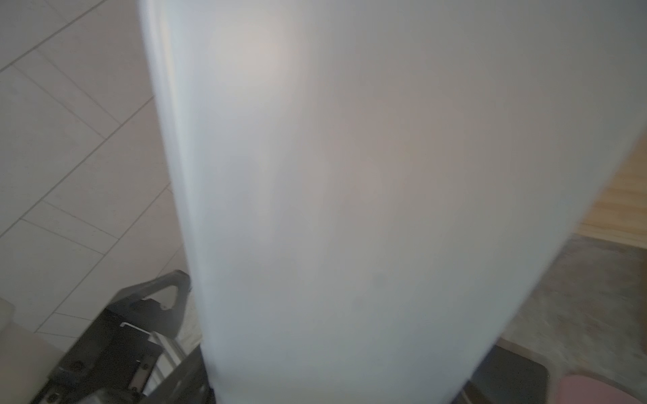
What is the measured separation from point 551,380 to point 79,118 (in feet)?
2.64

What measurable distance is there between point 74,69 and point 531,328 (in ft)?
2.63

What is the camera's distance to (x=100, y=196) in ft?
1.46

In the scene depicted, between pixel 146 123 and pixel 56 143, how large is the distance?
13.9 cm

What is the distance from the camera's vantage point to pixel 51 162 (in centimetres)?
38.6

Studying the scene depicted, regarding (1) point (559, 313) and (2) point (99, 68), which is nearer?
(1) point (559, 313)

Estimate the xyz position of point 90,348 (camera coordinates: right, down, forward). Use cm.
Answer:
(-19.3, 10.8, 19.5)

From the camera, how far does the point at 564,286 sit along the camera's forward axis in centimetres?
32.8

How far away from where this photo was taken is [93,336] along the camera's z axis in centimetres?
19.9

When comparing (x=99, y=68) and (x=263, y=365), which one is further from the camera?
(x=99, y=68)

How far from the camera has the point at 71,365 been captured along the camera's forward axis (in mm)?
181

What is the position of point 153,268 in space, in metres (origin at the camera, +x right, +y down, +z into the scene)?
(-0.393, 0.125, 0.557)

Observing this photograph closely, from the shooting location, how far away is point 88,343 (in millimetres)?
196

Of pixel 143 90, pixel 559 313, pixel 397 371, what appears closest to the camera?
pixel 397 371

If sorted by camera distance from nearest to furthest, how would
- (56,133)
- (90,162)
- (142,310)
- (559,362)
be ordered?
(142,310) < (559,362) < (56,133) < (90,162)

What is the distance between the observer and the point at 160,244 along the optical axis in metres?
0.55

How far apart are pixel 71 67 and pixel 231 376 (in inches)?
21.89

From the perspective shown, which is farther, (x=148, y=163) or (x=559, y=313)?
(x=148, y=163)

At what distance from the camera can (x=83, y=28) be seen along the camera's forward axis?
374 mm

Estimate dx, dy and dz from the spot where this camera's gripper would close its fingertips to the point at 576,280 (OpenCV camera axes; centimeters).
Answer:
(37.7, 3.8, 23.1)

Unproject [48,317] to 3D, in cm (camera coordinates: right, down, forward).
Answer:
(-51.2, 18.5, 43.6)

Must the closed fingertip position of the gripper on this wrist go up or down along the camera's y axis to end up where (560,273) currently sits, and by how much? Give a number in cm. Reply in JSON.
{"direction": "down", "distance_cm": 3.2}

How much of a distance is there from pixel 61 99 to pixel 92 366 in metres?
0.42

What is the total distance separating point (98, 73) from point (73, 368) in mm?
451

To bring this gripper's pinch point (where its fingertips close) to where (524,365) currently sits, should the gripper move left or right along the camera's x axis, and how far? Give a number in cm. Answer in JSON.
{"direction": "right", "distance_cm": 26.8}

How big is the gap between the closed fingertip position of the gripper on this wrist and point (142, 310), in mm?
194

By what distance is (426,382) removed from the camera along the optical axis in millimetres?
65
